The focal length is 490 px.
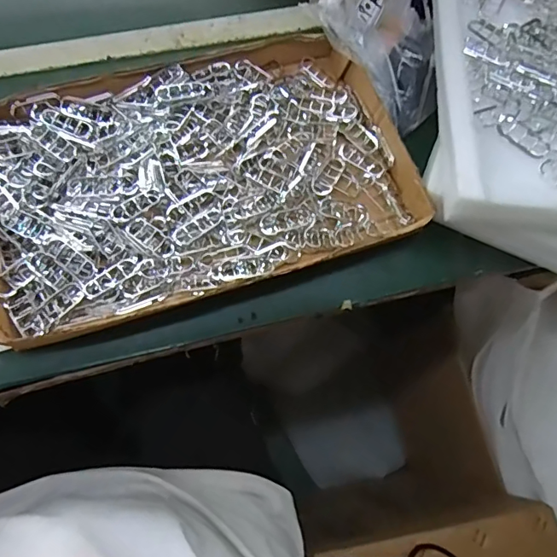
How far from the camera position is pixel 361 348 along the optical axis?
107.8 centimetres

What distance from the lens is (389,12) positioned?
560 mm

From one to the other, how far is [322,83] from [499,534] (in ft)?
1.939

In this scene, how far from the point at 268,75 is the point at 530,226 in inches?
12.14

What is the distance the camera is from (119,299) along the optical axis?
43.4 centimetres

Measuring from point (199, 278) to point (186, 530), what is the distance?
0.707 feet

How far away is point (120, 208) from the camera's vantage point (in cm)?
46.0

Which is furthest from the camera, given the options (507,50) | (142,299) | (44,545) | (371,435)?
(371,435)

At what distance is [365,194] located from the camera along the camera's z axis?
51.0 centimetres

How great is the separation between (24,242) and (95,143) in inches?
4.80

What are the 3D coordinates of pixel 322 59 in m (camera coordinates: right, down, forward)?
(0.051, -0.258, 0.561)

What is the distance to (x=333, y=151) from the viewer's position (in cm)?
52.0

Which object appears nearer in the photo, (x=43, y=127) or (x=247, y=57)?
(x=43, y=127)

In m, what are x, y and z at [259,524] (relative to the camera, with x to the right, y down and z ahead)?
(-0.020, 0.243, 0.507)

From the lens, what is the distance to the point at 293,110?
52.6 centimetres

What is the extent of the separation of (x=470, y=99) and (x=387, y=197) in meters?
0.119

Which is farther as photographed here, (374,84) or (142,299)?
(374,84)

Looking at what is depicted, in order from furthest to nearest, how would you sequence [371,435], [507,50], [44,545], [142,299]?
[371,435] → [507,50] → [142,299] → [44,545]

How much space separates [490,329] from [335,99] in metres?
0.481

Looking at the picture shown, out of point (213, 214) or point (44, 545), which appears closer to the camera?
point (44, 545)

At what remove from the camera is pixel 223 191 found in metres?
0.489

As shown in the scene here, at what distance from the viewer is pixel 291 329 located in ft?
3.697

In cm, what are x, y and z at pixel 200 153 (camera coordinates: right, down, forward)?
(-8.3, -13.2, 49.9)
